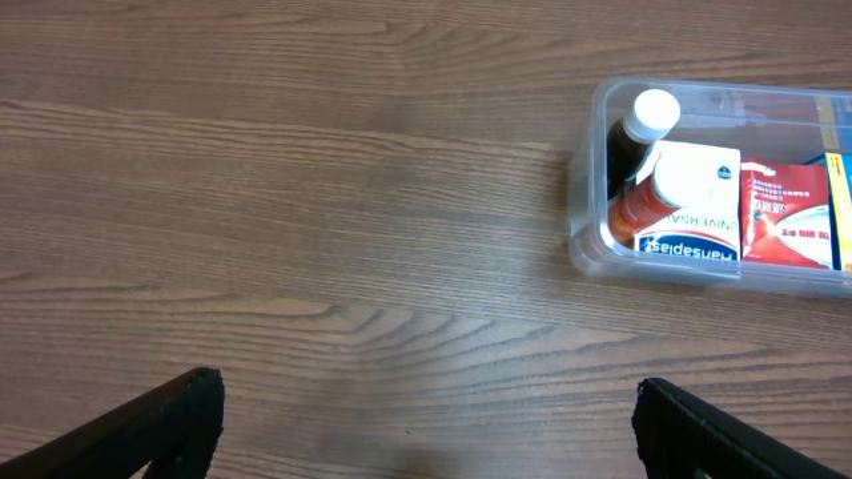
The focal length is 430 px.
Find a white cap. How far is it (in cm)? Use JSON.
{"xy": [652, 119], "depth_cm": 27.4}
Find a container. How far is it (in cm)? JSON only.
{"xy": [774, 121], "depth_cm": 32.2}
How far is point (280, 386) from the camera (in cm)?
34.4
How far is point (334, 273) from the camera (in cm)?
36.6
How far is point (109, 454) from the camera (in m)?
0.063
